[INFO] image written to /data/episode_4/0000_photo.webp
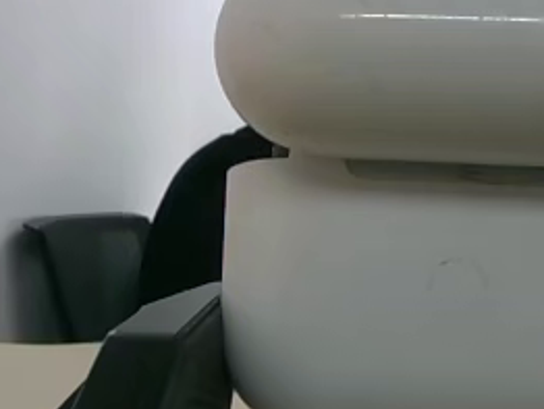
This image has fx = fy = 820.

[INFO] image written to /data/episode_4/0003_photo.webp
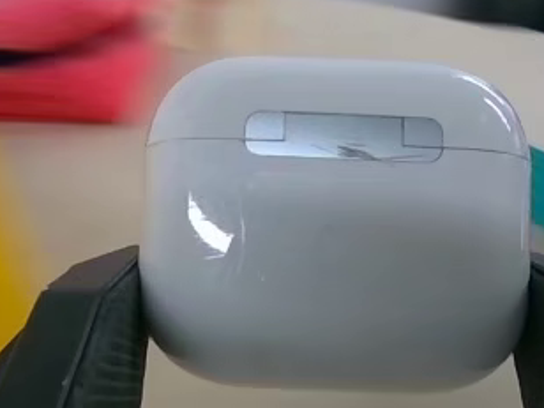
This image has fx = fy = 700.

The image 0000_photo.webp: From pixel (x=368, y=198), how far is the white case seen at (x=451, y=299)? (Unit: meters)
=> 0.014 m
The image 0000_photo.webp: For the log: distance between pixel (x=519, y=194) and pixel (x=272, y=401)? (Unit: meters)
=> 0.035 m
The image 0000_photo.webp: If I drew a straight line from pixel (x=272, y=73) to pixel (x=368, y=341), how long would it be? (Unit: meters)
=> 0.029 m
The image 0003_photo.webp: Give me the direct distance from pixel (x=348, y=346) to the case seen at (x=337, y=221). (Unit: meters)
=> 0.016 m
